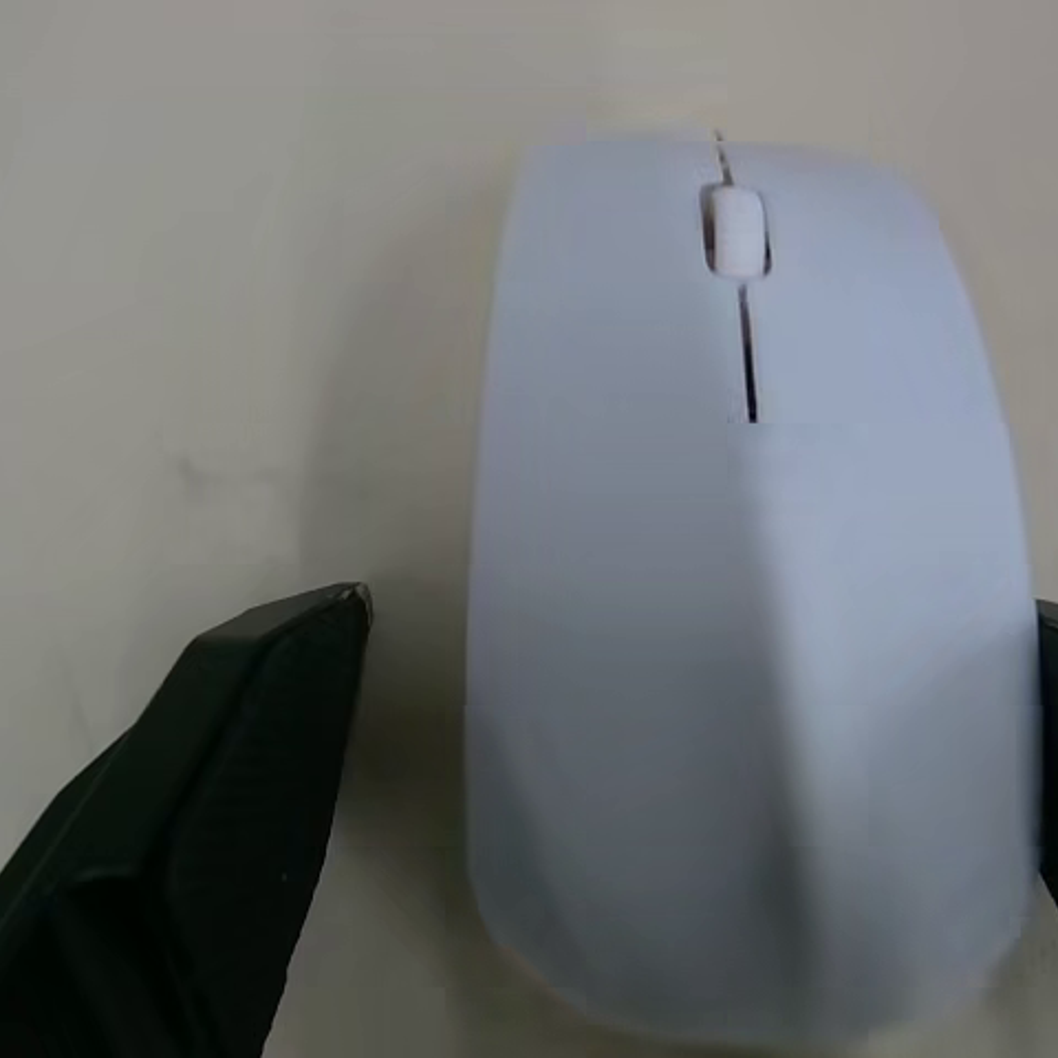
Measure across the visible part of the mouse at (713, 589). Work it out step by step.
Physical size ≈ 5.6 cm
Edge pixels: (469, 586), (1029, 594)
Apparent size = √((1029 − 469)² + (594 − 586)²) = 560 px
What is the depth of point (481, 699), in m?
0.085
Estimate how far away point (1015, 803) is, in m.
0.081
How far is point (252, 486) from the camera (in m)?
0.113
